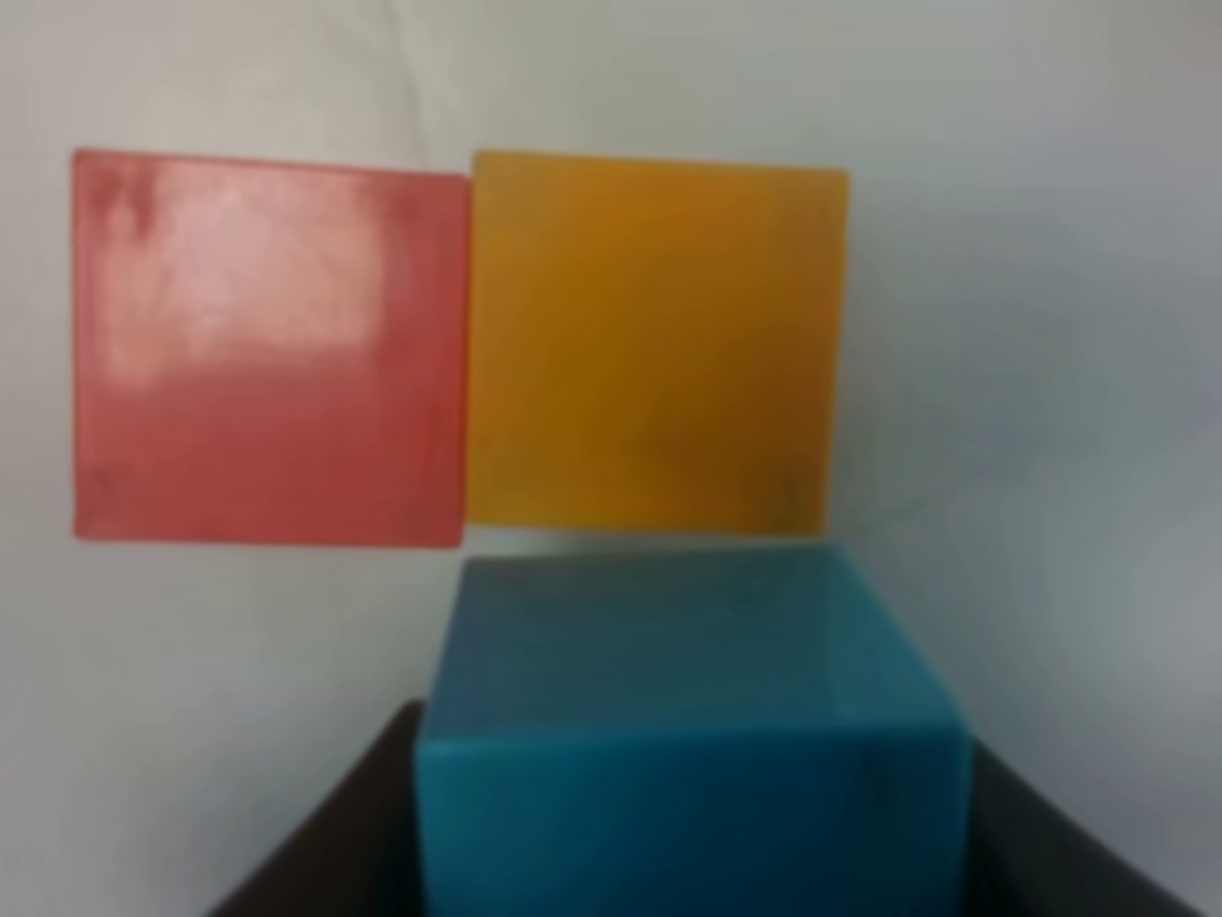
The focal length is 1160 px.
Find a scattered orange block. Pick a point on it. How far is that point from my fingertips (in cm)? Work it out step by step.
Where the fingertips would meet: pixel (639, 750), depth ≈ 12.0 cm
Scattered orange block: pixel (653, 342), depth ≈ 12.4 cm
Ahead = object depth - fingertip depth = 12.4 - 12.0 = 0.4 cm
Right of the fingertips ≈ 0.2 cm
Down from the fingertips ≈ -4.2 cm
Distance = √(ahead² + right² + down²) = √(0.4² + 0.2² + (-4.2)²) = 4.2 cm
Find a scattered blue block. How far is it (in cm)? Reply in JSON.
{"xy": [688, 734], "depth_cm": 8.9}
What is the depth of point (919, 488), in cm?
16.8
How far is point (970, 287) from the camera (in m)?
0.164
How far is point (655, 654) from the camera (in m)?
0.104
